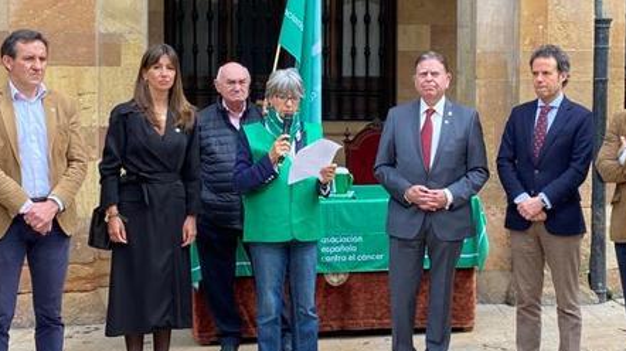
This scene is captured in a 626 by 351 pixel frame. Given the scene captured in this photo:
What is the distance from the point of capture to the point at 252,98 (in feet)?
33.1

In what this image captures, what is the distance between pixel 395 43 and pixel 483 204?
10.6 feet

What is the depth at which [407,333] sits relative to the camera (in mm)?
5492

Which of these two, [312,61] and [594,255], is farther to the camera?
[594,255]

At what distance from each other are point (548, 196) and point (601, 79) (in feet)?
8.14

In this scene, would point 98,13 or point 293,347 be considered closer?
point 293,347

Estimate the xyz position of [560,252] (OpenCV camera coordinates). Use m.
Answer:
(1.30, 0.41, 5.17)

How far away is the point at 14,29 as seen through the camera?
673 cm

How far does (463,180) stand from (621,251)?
922 mm

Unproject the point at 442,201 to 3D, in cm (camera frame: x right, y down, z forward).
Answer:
(70, 14, 528)

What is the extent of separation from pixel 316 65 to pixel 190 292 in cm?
165

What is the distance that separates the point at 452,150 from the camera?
5.38 metres

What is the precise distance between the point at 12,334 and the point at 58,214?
83.4 inches

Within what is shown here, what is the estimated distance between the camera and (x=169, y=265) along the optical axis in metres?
5.06

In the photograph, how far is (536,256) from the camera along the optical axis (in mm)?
5300

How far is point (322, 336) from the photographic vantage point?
656 cm

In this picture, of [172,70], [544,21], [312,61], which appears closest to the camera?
[172,70]

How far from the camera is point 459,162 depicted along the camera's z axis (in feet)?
17.7

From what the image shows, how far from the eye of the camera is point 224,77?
556cm

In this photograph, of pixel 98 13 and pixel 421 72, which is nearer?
pixel 421 72

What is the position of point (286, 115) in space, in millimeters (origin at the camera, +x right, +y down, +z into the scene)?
(-135, -315, 5145)

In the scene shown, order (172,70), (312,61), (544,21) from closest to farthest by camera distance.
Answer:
(172,70)
(312,61)
(544,21)

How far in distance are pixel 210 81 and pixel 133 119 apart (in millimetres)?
5197
